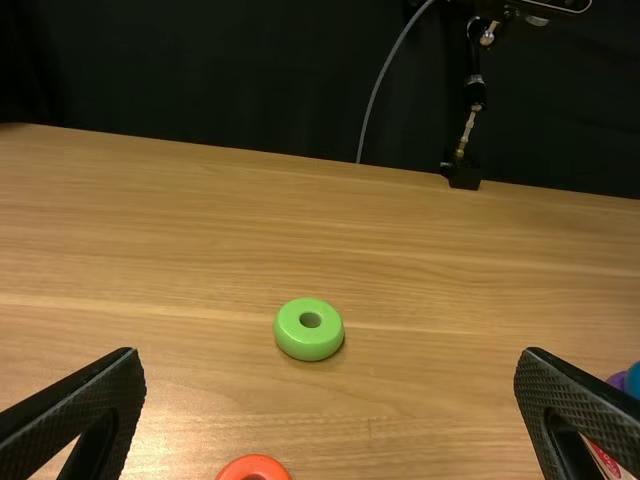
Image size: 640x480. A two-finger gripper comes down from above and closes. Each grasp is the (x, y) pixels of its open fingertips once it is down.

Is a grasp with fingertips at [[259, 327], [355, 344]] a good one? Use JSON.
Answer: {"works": true}

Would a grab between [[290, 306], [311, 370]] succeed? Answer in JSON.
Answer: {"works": true}

